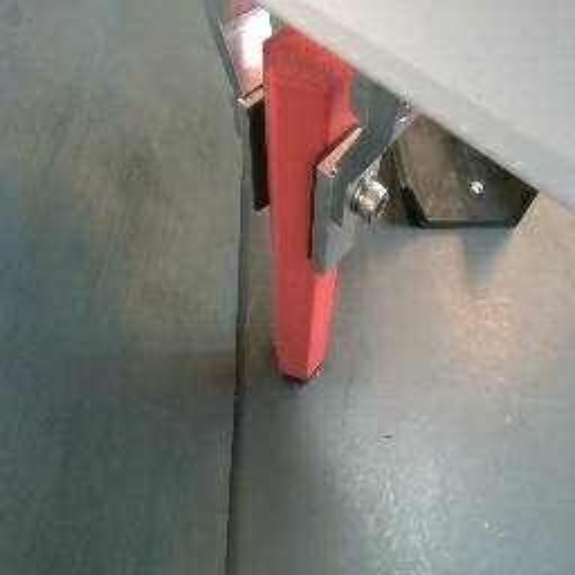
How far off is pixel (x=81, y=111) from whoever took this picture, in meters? Pixel (x=81, y=111) sits about 0.196 m away.
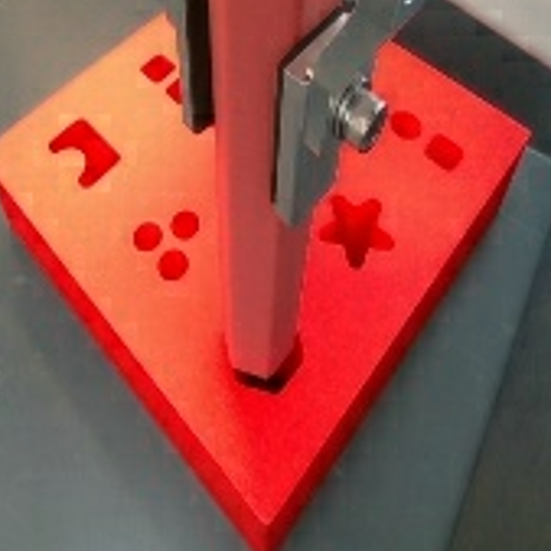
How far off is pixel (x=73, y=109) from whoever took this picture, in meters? Pixel (x=73, y=109) sits about 0.302 m away.
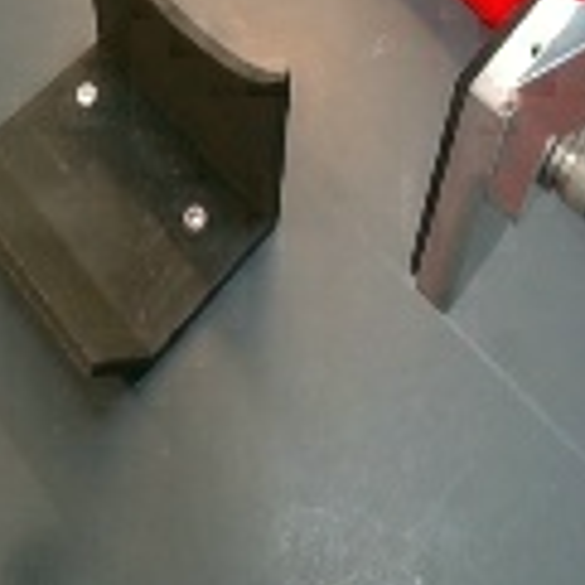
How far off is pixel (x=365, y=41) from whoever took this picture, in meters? Pixel (x=365, y=41) sits about 0.396 m away.
